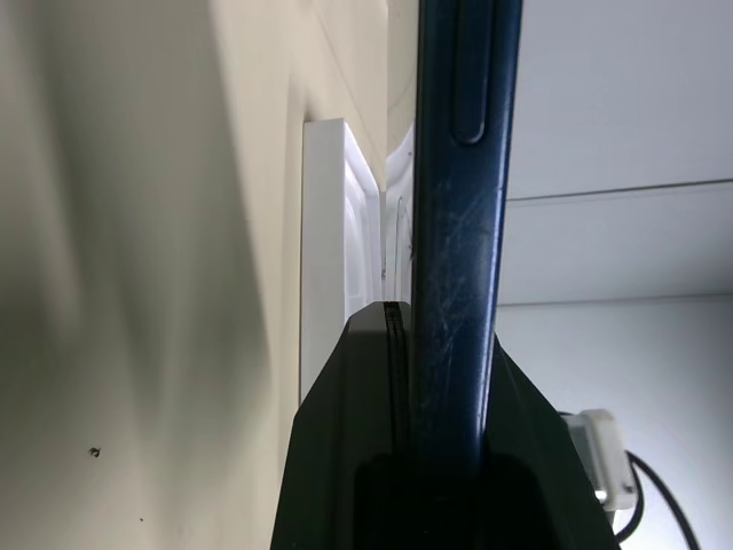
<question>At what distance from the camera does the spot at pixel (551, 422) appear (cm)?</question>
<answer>6.4 cm</answer>
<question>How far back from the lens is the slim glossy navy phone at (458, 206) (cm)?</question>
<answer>5.7 cm</answer>
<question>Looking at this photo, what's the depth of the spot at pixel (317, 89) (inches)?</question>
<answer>12.8 in</answer>
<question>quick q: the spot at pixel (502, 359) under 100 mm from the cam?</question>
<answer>Yes</answer>
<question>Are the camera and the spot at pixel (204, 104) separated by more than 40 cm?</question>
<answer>No</answer>
